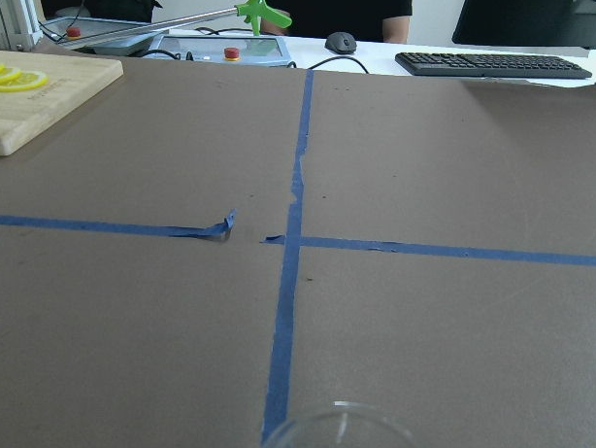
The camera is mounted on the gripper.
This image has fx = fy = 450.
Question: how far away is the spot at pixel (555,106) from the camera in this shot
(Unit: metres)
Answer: About 0.556 m.

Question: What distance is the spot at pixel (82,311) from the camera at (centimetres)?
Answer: About 23.3 cm.

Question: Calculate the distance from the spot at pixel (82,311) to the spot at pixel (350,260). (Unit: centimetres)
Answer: About 15.5 cm.

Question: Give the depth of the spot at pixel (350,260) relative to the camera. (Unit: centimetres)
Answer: About 28.2 cm.

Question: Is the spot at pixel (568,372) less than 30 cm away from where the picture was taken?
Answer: Yes.

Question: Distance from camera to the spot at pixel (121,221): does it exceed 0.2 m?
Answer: Yes.

